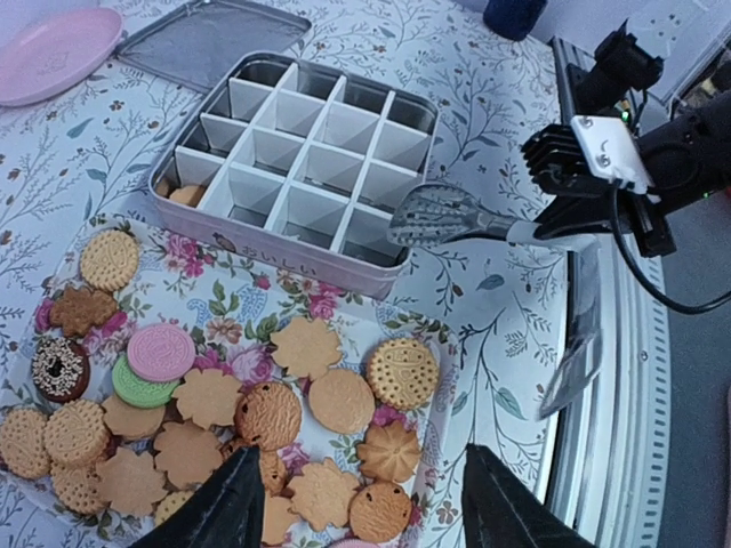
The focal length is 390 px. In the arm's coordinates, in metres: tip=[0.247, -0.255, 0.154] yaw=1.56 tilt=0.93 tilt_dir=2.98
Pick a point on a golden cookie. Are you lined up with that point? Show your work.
Golden cookie: at (323, 490)
Where the gripper would land if lowered straight down: (316, 456)
Error right in the picture ≈ 0.003 m
Error up in the picture ≈ -0.020 m
Picture right, in the arm's axes = (cos(yaw), sin(yaw)) = (cos(1.56), sin(1.56)) = (0.011, 1.000)
Picture up, in the arm's axes = (-sin(yaw), cos(yaw)) = (-1.000, 0.011)
Move = error right × picture right + error up × picture up = 0.003 × (0.011, 1.000) + (-0.020) × (-1.000, 0.011) = (0.020, 0.003) m
New position = tip + move = (0.247, -0.255) + (0.020, 0.003) = (0.267, -0.252) m
Length of the move = √(0.020² + 0.003²) = 0.02022 m
Lined up (within 0.02 m)? 0.02022 ≥ 0.02, so no
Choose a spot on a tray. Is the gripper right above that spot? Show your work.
Tray: at (305, 151)
Where the gripper would land if lowered straight down: (316, 456)
Error right in the picture ≈ -0.021 m
Error up in the picture ≈ 0.198 m
Picture right, in the arm's axes = (cos(yaw), sin(yaw)) = (cos(1.56), sin(1.56)) = (0.011, 1.000)
Picture up, in the arm's axes = (-sin(yaw), cos(yaw)) = (-1.000, 0.011)
Move = error right × picture right + error up × picture up = -0.021 × (0.011, 1.000) + 0.198 × (-1.000, 0.011) = (-0.198, -0.019) m
New position = tip + move = (0.247, -0.255) + (-0.198, -0.019) = (0.049, -0.274) m
Length of the move = √((-0.198)² + (-0.019)²) = 0.199 m
Lined up (within 0.02 m)? 0.199 ≥ 0.02, so no
